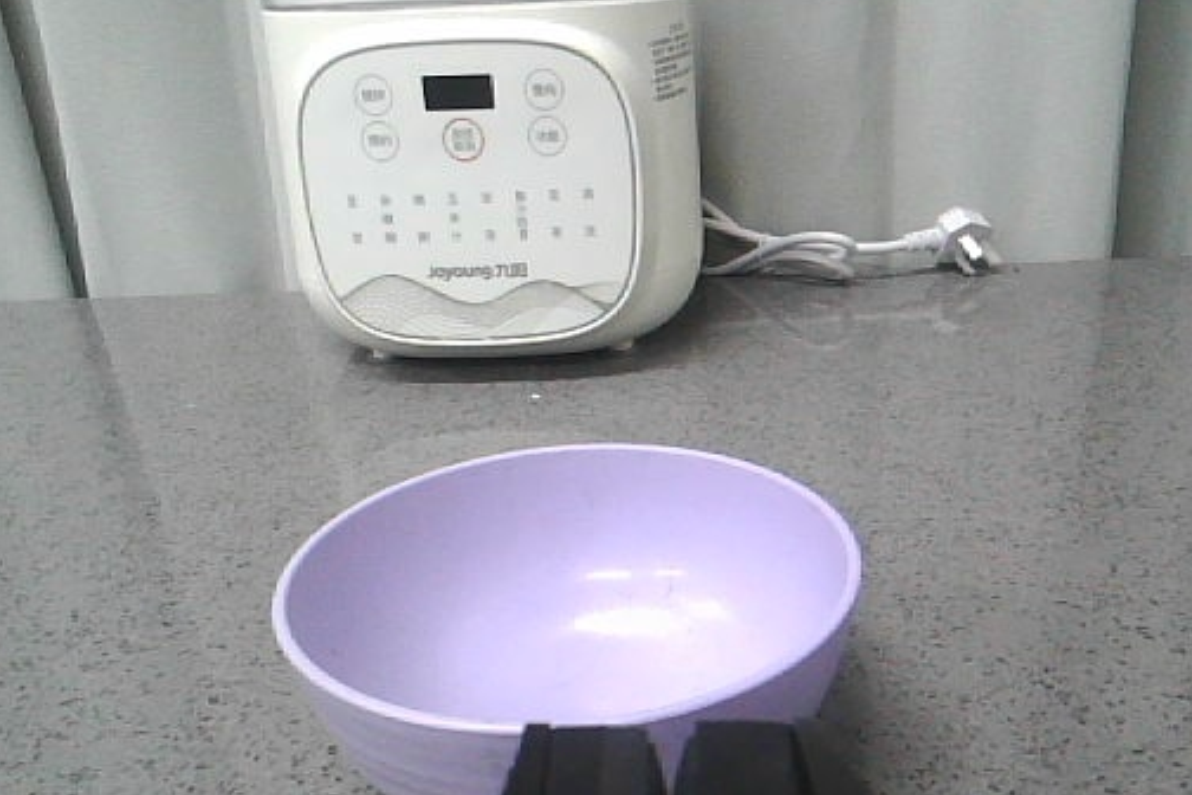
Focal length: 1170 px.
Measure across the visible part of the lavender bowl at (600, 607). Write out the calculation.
Actual size ≈ 12.5 cm
Edge pixels: (310, 698), (850, 530)
Apparent size = √((850 − 310)² + (698 − 530)²) = 566 px
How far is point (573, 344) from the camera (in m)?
0.547
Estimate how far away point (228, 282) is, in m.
0.734
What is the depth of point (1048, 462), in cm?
44.6
